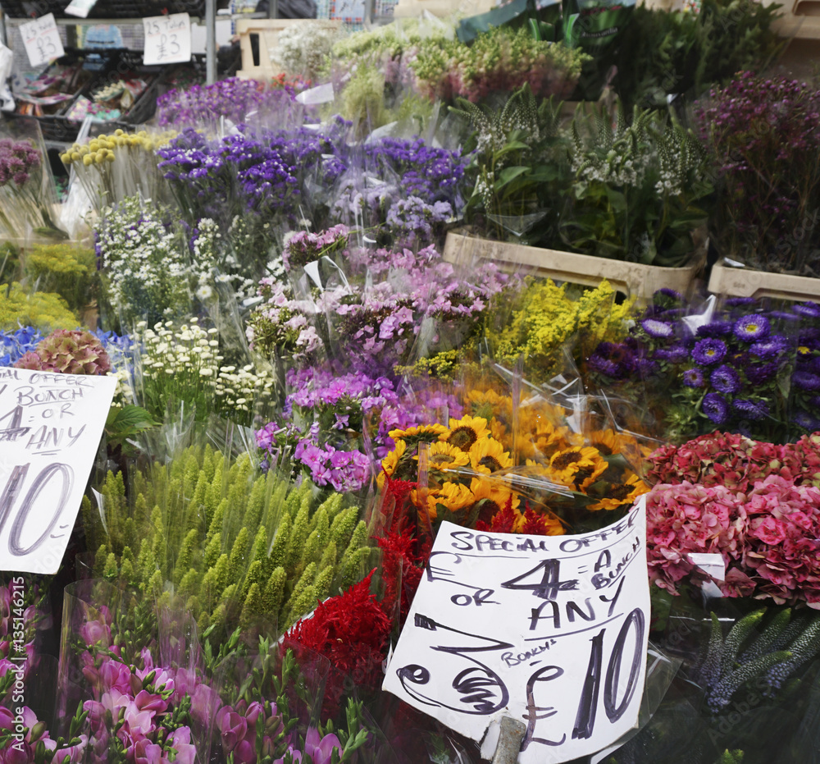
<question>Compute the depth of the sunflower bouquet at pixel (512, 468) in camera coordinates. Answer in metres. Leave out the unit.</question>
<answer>1.562</answer>
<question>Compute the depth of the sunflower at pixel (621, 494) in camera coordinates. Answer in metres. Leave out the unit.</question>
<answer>1.550</answer>
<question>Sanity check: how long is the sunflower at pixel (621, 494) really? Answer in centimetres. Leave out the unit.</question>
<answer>10.0</answer>
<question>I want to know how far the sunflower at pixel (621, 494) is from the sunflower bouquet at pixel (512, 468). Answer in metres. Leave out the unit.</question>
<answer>0.178</answer>
